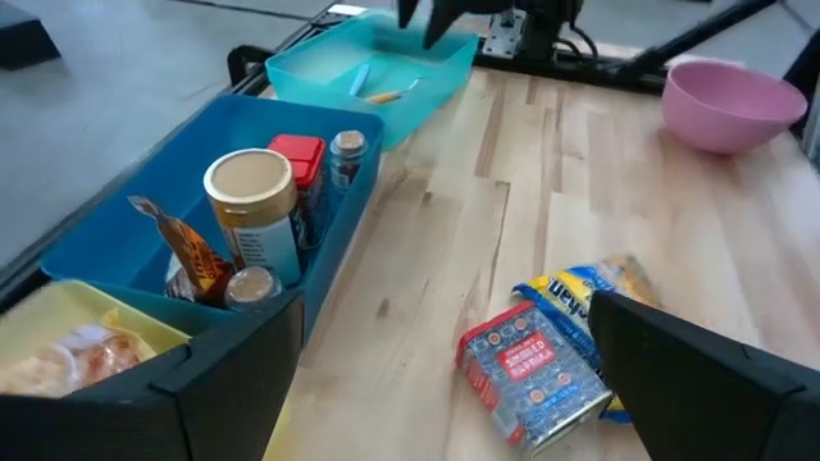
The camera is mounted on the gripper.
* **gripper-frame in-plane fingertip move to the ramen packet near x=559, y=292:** right by 0.104 m, down by 0.099 m
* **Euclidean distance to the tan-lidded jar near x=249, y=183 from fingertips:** 0.220 m
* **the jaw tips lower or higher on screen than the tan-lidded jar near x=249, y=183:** lower
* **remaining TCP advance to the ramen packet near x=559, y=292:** 0.196 m
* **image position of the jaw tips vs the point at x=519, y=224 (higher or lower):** lower
